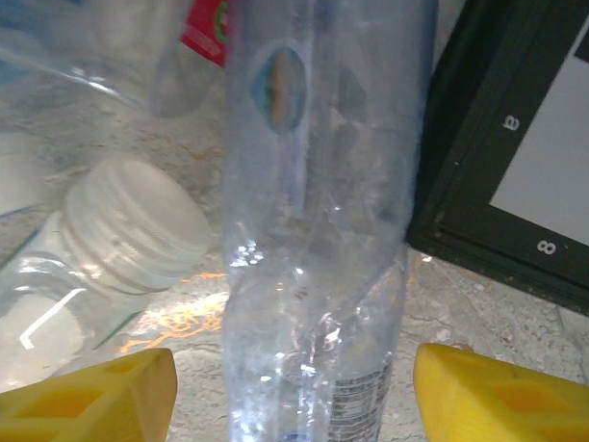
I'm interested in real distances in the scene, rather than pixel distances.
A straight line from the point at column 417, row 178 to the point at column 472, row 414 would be 6.5 centimeters long.
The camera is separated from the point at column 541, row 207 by 10.2 centimeters.
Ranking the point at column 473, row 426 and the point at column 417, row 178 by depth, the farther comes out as the point at column 417, row 178.
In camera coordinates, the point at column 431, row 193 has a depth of 10.1 centimeters.
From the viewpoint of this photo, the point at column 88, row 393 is 7.0 centimeters away.
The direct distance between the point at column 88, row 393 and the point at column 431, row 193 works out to 9.1 centimeters.
